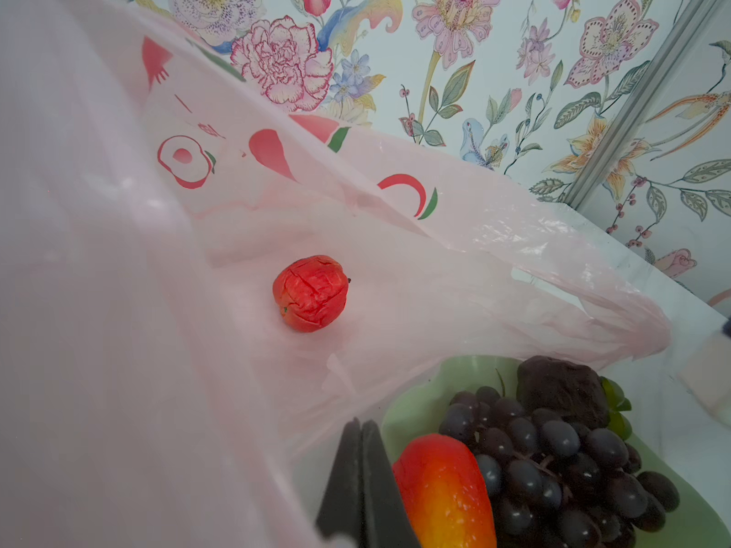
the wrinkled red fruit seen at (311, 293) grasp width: 6.8 centimeters
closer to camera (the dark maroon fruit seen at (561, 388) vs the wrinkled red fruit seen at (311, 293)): the dark maroon fruit
